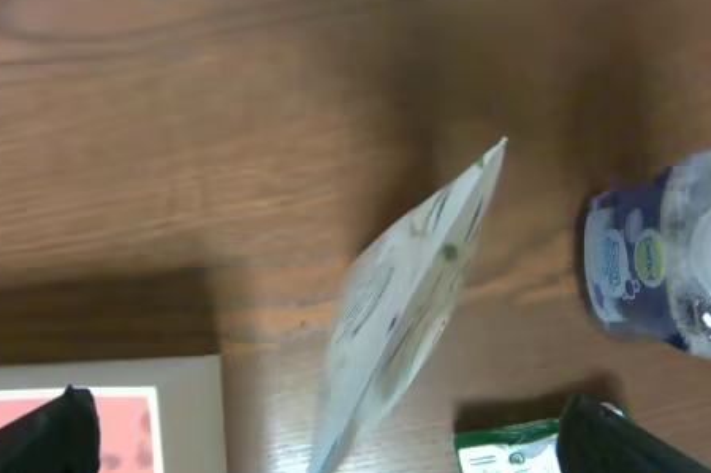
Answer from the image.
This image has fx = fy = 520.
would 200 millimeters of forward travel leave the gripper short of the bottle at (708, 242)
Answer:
Nope.
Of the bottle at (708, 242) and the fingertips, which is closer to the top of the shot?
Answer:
The bottle at (708, 242).
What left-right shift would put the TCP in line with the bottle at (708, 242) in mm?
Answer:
right by 129
